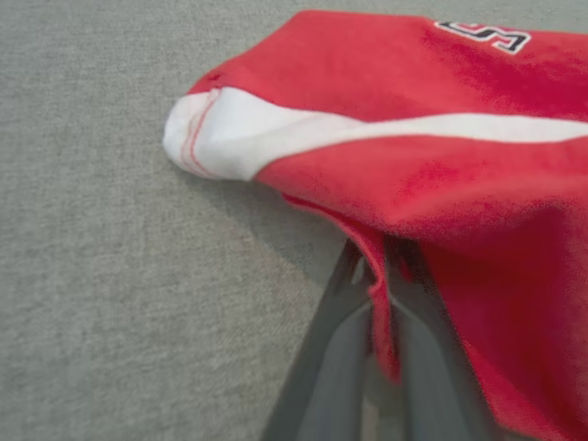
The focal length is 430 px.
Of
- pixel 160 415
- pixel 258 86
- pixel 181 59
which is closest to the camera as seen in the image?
pixel 160 415

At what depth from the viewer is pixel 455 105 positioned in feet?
0.340

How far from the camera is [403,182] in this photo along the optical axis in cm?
7.9

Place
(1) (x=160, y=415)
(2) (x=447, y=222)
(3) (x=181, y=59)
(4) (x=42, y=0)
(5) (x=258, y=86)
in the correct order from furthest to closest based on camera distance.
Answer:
(4) (x=42, y=0)
(3) (x=181, y=59)
(5) (x=258, y=86)
(1) (x=160, y=415)
(2) (x=447, y=222)

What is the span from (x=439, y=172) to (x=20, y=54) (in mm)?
164

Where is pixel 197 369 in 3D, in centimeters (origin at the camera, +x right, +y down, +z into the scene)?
(-2.0, 3.3, 9.9)

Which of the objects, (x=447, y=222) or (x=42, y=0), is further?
(x=42, y=0)

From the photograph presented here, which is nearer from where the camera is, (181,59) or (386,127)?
(386,127)

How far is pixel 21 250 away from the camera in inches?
4.59

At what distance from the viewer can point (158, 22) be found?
18.7 centimetres

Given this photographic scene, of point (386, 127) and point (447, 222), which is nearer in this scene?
point (447, 222)

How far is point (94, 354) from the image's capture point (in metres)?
0.101

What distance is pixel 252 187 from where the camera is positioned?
0.129 m

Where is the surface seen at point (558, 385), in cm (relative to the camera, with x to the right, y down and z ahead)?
(5.3, 3.3, 7.7)

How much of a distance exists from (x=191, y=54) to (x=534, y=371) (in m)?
0.159

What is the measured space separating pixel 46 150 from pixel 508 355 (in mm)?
139

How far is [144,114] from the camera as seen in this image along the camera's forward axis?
0.486 feet

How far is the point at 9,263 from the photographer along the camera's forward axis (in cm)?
11.4

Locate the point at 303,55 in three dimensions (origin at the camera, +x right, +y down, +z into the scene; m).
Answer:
(0.003, -0.048, 0.121)

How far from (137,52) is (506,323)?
0.161 meters

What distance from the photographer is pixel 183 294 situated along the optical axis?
109 millimetres

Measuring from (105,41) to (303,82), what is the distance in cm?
10.1

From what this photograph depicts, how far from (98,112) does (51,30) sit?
0.200ft
